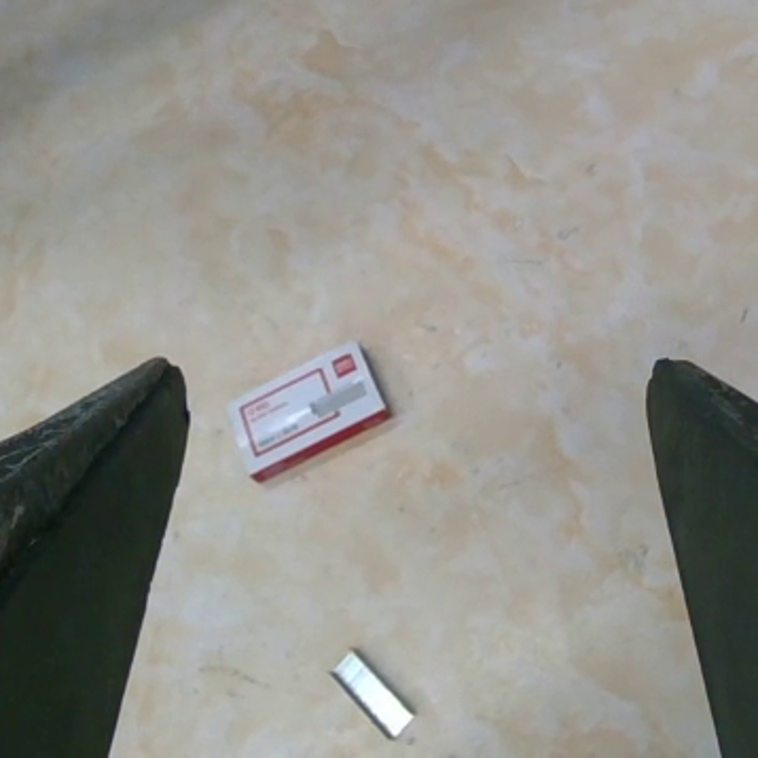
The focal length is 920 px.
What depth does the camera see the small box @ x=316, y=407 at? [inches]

approx. 16.4 inches

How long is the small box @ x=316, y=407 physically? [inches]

approx. 2.7 inches

